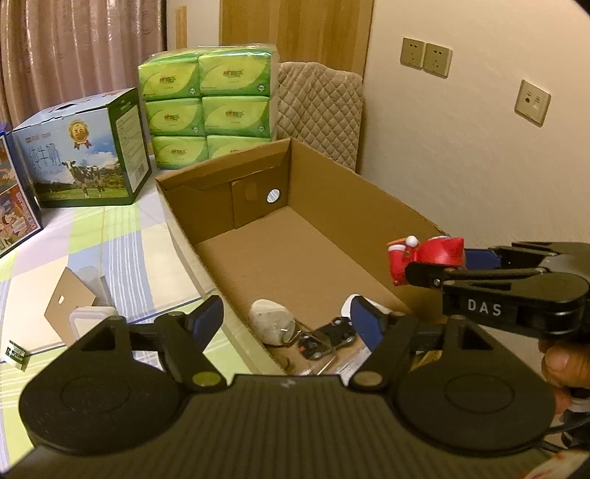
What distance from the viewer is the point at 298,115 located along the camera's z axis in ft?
2.299

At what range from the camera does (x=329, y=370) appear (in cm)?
26.9

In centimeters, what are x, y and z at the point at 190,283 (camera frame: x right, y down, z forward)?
(-12.9, 6.8, 34.7)

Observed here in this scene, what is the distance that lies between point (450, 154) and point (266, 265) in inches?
24.40

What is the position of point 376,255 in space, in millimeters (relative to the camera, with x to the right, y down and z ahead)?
(117, 30, 348)

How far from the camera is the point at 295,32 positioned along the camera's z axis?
0.591 meters

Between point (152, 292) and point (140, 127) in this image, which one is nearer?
point (152, 292)

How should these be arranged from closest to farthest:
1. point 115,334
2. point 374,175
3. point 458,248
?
point 115,334, point 458,248, point 374,175

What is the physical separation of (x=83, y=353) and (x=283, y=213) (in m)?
0.413

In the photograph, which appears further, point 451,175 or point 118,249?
point 451,175

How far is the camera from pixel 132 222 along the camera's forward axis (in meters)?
0.426

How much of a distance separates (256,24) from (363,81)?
441mm

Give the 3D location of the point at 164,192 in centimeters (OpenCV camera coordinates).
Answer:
(-15.2, -5.0, 31.3)

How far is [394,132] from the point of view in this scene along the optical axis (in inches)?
31.54

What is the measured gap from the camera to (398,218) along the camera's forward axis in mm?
295

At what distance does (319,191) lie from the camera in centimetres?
39.5

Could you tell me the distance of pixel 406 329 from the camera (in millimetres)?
83

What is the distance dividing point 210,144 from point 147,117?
15.0 centimetres

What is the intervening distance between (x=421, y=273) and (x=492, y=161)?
23.82 inches

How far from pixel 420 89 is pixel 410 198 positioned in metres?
0.354

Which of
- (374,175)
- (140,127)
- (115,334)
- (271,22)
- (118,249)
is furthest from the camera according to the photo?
(374,175)

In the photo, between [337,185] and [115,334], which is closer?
[115,334]

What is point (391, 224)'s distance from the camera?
307 millimetres
